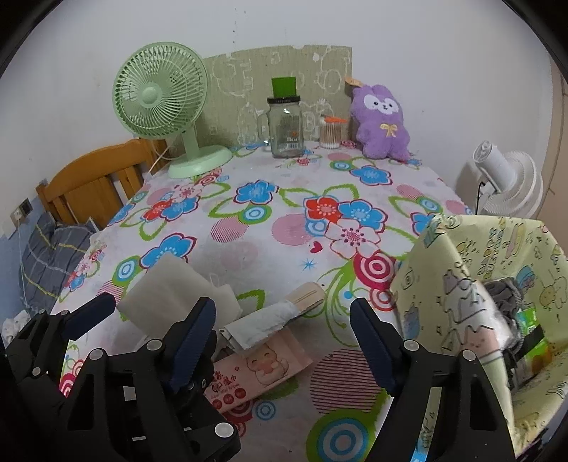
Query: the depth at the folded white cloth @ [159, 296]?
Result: 154 mm
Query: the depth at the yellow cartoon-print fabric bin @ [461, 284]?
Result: 84 mm
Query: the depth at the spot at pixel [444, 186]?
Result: 347 mm
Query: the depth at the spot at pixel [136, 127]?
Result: 334 mm
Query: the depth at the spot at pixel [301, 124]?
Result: 431 mm
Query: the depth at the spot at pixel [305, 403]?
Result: 132 mm
